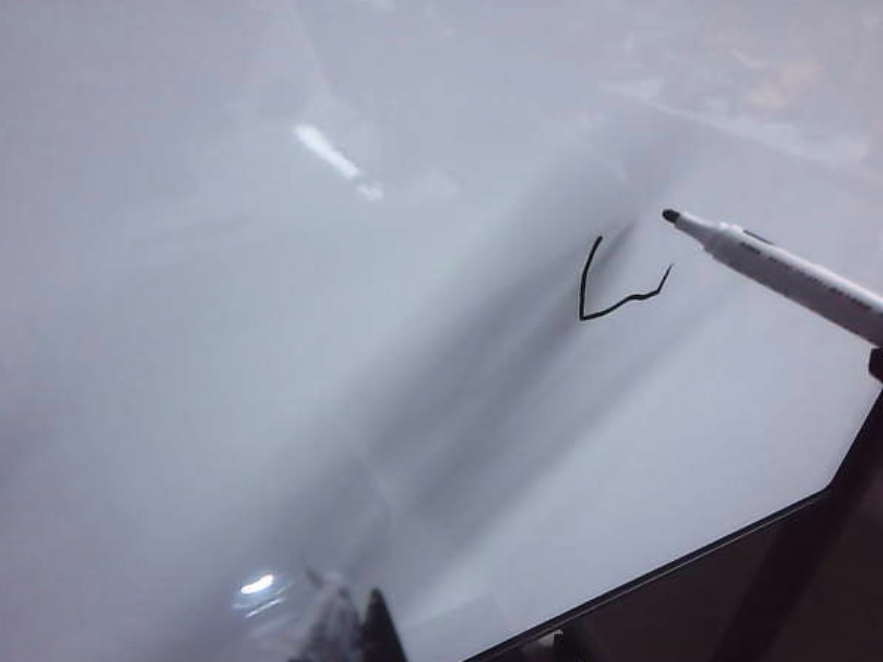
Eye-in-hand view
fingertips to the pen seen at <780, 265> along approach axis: 16.0 cm.
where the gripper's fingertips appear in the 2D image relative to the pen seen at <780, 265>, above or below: Below.
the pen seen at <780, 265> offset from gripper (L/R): 13.5 cm right.
